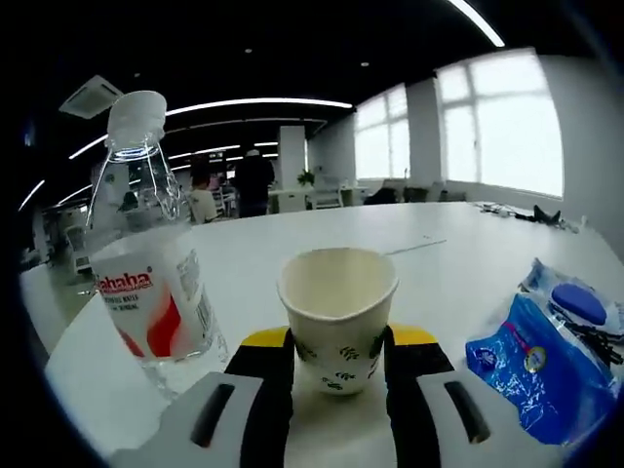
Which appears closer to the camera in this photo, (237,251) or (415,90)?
(237,251)

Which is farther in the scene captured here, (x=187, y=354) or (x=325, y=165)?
(x=325, y=165)

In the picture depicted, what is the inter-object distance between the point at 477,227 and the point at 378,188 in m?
3.253

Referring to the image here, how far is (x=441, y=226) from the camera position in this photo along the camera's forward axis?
0.542 m

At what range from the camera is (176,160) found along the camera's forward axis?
4097 millimetres

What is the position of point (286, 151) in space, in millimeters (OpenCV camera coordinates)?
(-1264, -2434, 5200)

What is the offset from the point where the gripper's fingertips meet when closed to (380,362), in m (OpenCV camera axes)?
(0.039, 0.040, 0.008)

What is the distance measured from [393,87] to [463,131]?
1749 mm

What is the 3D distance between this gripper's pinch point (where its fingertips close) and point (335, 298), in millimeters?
16

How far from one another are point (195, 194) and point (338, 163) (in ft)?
13.423

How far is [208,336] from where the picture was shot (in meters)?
0.075

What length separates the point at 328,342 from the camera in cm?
8.0

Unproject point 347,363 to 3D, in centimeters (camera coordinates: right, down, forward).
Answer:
(0.7, 5.9, 8.7)

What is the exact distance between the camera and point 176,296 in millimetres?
60

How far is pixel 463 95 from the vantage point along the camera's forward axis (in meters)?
1.805

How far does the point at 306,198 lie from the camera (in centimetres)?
304.5

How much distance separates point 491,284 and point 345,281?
0.229 meters

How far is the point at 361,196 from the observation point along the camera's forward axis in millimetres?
3216

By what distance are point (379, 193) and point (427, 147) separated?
109.9 centimetres

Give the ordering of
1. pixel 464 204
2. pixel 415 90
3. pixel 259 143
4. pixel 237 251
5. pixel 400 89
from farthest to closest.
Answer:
pixel 259 143, pixel 400 89, pixel 415 90, pixel 464 204, pixel 237 251

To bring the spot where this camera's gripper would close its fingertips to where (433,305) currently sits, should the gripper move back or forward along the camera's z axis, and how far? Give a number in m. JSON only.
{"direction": "forward", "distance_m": 0.072}

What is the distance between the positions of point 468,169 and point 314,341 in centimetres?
287.8

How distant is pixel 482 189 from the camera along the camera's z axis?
197.0cm

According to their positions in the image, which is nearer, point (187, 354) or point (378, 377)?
point (187, 354)

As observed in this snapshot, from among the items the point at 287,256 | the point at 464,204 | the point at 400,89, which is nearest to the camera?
the point at 287,256

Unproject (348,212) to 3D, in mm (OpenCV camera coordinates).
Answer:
(64, -113, 814)

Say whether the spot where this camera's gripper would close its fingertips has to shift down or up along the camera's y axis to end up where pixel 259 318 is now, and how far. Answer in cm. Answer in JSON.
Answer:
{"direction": "down", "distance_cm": 2.8}
